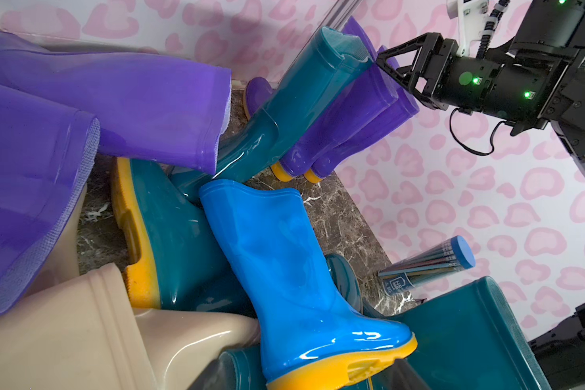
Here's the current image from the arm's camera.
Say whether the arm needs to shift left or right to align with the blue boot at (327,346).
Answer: Right
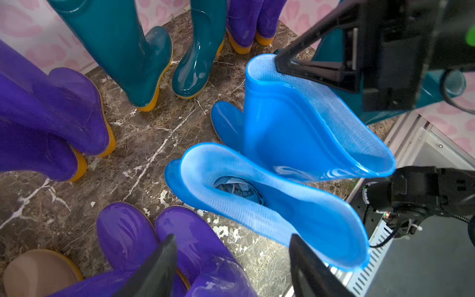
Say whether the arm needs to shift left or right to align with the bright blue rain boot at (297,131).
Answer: Right
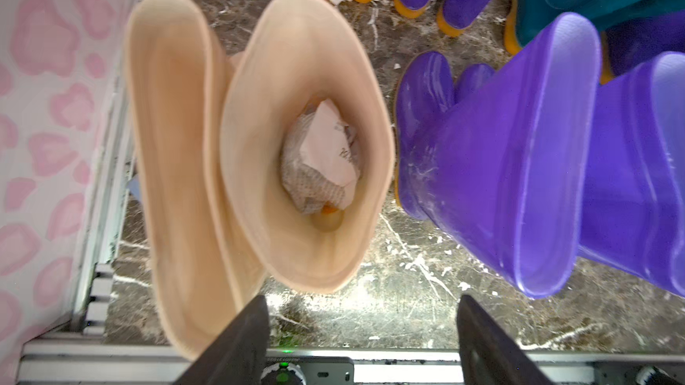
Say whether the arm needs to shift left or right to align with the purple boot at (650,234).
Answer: Right
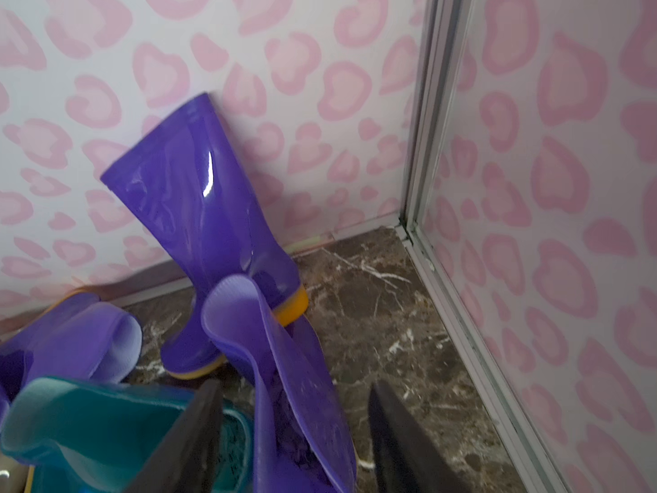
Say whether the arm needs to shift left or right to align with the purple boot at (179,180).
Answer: Left
